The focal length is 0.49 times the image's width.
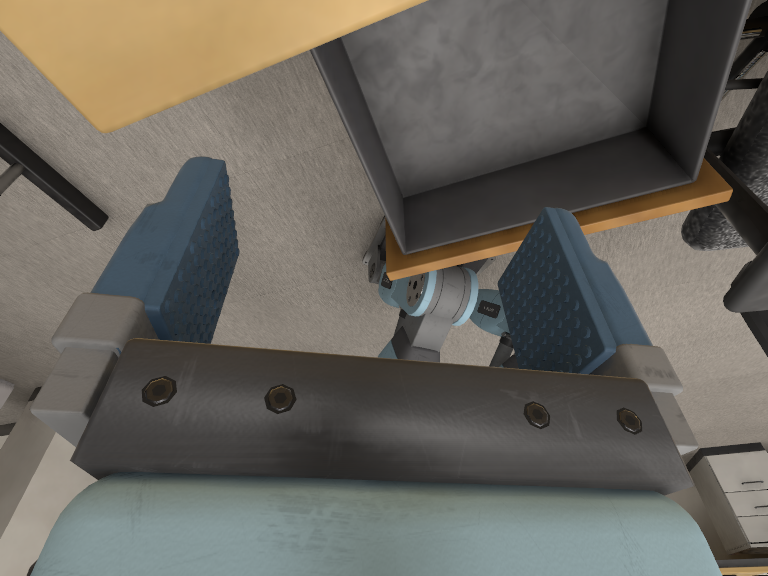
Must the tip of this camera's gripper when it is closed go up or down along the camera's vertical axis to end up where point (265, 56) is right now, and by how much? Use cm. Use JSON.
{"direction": "up", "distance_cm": 11.7}

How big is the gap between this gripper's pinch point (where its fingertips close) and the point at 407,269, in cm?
37.8

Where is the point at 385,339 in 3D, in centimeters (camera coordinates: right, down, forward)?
(0.7, 23.8, 181.7)

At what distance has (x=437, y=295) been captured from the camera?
0.791 meters

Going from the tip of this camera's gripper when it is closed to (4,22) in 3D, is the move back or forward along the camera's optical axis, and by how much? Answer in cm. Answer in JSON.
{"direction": "forward", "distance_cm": 8.5}

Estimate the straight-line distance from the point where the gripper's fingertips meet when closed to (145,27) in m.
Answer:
0.202

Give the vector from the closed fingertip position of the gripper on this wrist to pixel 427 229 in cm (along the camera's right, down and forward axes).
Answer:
(5.9, -6.0, 39.6)

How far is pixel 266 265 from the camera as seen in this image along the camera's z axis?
142.2 centimetres

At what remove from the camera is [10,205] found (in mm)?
1204

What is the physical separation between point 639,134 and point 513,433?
574 mm

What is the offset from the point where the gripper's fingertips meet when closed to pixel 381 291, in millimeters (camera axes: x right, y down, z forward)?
(-6, 28, 934)

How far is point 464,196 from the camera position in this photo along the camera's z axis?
54.1 centimetres

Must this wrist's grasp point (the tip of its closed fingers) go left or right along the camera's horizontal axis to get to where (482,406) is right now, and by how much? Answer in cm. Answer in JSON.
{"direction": "right", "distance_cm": 1.7}

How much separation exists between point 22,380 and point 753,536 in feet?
15.320

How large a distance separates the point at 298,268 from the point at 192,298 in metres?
1.373

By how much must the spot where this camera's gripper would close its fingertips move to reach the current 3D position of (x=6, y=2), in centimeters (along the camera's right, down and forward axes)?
(-20.0, -13.3, 7.8)

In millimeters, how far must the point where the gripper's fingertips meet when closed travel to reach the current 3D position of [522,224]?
392

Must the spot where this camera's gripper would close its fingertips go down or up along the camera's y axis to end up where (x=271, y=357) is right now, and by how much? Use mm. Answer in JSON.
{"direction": "down", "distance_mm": 31}

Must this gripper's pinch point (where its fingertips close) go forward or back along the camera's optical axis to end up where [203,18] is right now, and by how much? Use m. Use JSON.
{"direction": "forward", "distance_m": 0.085}

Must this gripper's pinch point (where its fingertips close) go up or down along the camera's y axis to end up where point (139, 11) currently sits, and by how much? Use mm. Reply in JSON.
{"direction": "up", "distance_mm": 130}
